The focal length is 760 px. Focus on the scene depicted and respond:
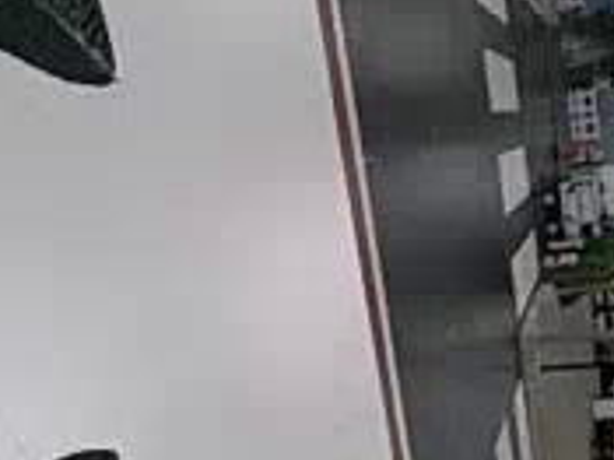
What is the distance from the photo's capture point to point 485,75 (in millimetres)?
6636

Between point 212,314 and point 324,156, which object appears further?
point 324,156

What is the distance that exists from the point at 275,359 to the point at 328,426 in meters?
0.091

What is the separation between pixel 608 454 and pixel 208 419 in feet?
41.666

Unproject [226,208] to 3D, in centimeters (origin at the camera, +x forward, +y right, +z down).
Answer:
(48.9, -4.8, -1.3)

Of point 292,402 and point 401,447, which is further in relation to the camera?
point 401,447

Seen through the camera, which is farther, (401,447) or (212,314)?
(401,447)

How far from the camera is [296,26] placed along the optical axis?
61.1 cm

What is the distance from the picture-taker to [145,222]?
0.414 metres

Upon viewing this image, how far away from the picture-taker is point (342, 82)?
3.129 metres

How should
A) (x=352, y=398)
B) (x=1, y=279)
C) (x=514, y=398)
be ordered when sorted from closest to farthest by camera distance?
(x=1, y=279), (x=352, y=398), (x=514, y=398)

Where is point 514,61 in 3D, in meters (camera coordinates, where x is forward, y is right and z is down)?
(8.469, 2.349, -1.908)

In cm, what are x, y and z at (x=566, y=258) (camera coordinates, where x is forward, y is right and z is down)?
(935.5, 330.6, 35.4)

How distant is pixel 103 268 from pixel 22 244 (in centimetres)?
4.9

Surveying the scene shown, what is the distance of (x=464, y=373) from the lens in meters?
4.597

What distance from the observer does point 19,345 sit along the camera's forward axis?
0.327m

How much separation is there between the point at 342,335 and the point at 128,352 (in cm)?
26.5

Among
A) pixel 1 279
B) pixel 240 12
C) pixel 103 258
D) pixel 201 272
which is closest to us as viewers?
pixel 1 279

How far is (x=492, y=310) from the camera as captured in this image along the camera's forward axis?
18.619 ft

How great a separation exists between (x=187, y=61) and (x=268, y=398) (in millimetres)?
217

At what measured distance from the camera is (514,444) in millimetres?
5835

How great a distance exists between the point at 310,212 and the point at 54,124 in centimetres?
26.4

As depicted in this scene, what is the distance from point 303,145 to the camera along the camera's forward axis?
60.2 centimetres
